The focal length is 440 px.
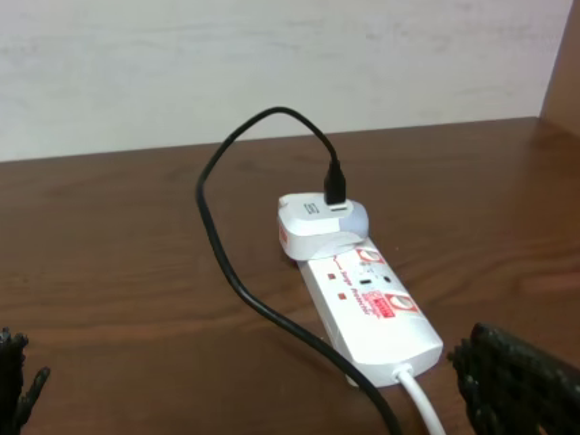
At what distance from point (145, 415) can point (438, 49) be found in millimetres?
588

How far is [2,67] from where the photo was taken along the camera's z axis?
0.495m

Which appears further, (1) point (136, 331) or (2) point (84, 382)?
(1) point (136, 331)

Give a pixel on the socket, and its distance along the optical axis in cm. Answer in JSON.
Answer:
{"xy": [371, 309], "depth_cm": 30.9}

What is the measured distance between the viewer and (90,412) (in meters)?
0.257

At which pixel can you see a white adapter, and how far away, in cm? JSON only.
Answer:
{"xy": [320, 224], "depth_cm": 34.6}

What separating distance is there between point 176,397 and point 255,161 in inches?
13.61

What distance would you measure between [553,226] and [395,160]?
0.187 meters

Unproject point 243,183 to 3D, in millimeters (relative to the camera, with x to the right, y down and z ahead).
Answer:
(-56, -40, 514)

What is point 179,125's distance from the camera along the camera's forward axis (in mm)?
591

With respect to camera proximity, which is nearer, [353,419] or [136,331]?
[353,419]

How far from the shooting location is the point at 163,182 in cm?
51.4

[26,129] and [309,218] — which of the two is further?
[26,129]

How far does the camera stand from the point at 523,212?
1.572ft

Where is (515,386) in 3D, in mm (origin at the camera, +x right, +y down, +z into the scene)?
(38, 29, 80)

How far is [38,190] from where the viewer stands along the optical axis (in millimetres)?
487

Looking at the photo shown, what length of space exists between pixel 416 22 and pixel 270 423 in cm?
54.2

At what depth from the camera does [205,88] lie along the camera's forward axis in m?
0.575

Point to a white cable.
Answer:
(428,416)

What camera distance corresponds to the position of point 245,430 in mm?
256
